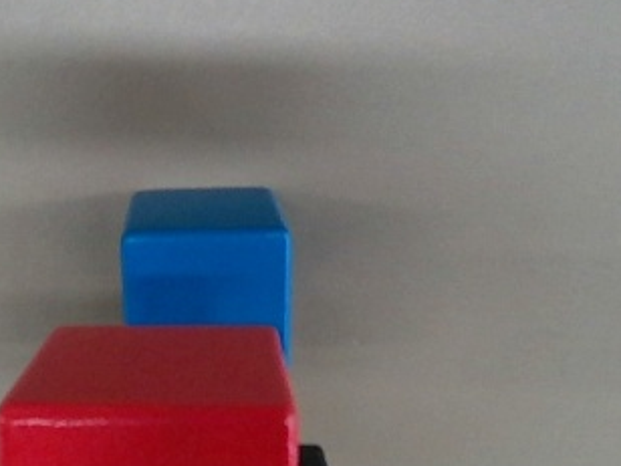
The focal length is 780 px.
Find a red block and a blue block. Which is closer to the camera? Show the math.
Red block: pixel (142, 440), depth ≈ 13.3 cm
Blue block: pixel (204, 249), depth ≈ 22.7 cm
Compare the depths: 13.3 < 22.7
Answer: red block
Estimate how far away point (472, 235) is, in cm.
27.8
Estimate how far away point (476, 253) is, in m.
0.280
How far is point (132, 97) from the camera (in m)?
0.261
